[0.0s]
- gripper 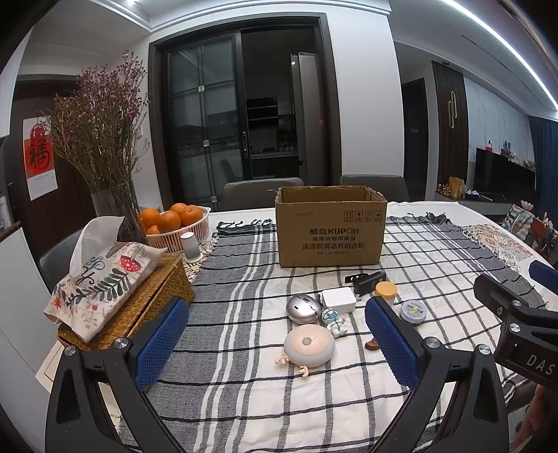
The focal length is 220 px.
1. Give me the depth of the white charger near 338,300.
Around 34 centimetres
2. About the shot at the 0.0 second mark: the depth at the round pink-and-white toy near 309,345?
Around 25 centimetres
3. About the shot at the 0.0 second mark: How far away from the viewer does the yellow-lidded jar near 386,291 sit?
Around 32 centimetres
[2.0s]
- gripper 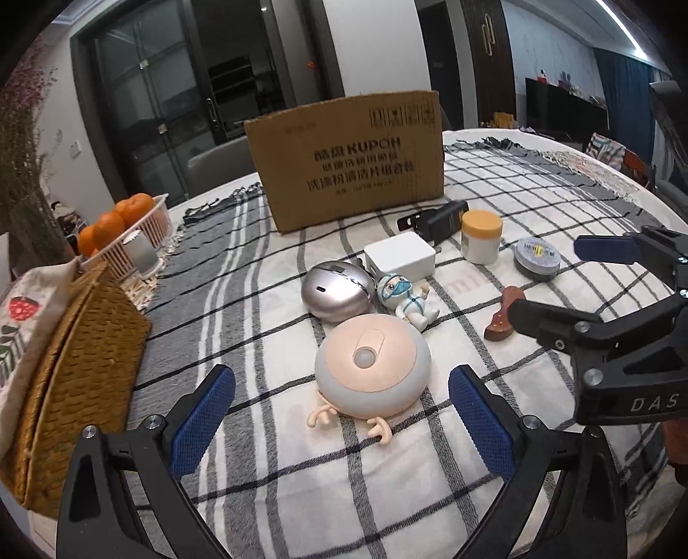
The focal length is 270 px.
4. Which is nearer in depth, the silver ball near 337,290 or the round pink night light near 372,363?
The round pink night light
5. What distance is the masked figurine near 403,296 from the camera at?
Around 19 centimetres
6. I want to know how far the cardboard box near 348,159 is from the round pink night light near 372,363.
Around 23 centimetres
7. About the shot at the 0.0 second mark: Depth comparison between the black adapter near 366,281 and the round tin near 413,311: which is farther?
The black adapter
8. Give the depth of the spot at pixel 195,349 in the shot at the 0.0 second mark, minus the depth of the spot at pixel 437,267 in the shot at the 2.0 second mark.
5 centimetres
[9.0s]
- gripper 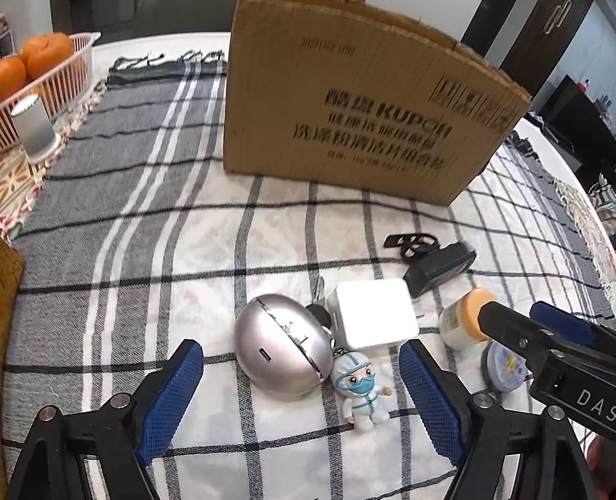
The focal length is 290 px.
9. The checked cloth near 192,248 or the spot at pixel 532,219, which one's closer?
The checked cloth near 192,248
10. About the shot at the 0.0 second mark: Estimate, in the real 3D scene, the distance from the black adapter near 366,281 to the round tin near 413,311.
Around 11 centimetres
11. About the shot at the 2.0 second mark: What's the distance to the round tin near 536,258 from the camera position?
Around 19 centimetres
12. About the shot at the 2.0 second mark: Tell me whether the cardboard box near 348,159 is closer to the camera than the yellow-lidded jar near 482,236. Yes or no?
No
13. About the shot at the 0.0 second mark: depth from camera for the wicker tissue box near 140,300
Around 26 centimetres
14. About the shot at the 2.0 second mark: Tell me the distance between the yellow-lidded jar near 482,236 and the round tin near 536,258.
Around 6 centimetres
